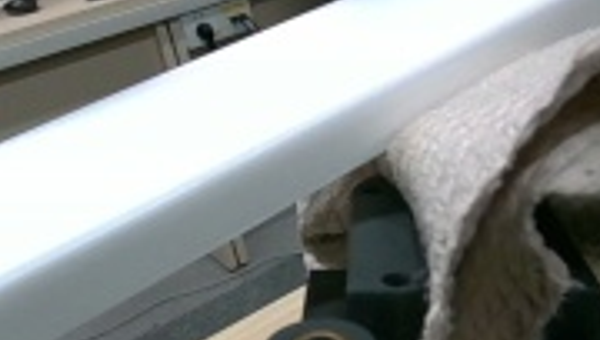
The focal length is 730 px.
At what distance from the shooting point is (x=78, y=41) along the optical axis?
156.2 cm

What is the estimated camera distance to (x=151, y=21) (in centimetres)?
162.9

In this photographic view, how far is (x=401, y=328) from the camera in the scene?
3.02 inches

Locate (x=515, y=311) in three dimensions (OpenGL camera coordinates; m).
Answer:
(0.022, -0.015, -0.072)

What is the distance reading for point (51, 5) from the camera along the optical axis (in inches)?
66.19

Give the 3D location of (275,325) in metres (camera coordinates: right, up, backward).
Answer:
(-0.018, -0.124, -0.581)

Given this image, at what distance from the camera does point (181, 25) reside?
5.501 ft

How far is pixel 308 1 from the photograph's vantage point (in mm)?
1810

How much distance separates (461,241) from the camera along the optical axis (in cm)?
7.0

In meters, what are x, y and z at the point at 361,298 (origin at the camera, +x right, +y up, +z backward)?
(0.007, -0.014, -0.077)

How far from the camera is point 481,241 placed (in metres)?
0.073

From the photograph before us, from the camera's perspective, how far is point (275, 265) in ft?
6.378
